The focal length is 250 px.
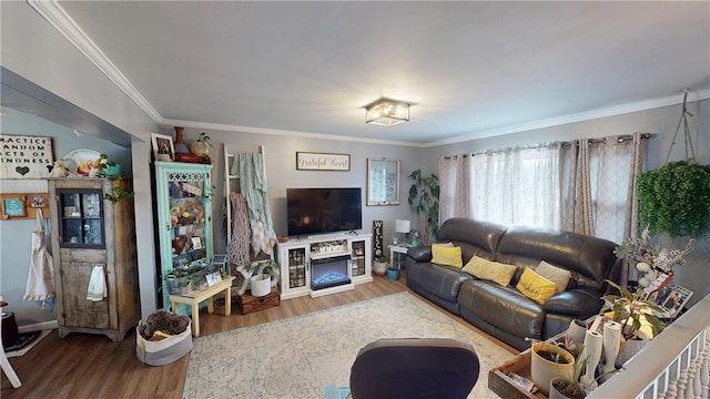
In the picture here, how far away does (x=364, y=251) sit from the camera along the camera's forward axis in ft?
13.6

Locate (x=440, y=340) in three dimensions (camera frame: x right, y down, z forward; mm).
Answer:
(356, 585, 1053)

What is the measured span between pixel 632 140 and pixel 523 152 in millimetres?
1034

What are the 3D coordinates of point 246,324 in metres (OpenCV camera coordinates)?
(-1.23, 1.42, 2.89)

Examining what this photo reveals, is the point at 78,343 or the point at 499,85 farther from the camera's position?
the point at 78,343

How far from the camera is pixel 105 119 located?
1.72 meters

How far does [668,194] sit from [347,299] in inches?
131

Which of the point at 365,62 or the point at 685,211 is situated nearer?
the point at 365,62

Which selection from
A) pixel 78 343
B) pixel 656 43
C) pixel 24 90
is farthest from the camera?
pixel 78 343

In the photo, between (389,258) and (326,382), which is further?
(389,258)

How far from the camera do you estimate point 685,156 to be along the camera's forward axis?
7.41ft

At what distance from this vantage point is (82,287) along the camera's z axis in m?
2.51

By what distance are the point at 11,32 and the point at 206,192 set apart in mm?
2329

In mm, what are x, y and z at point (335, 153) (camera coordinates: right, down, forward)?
(-319, -757, 4184)

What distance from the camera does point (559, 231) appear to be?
9.64ft

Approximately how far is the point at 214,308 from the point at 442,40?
367cm

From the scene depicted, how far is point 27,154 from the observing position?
256cm

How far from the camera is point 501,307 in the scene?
251cm

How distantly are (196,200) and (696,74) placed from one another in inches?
186

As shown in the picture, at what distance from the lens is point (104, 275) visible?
249 centimetres

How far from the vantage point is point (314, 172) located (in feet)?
13.3

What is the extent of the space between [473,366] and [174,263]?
3148mm

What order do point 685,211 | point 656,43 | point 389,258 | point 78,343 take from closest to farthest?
point 656,43, point 685,211, point 78,343, point 389,258
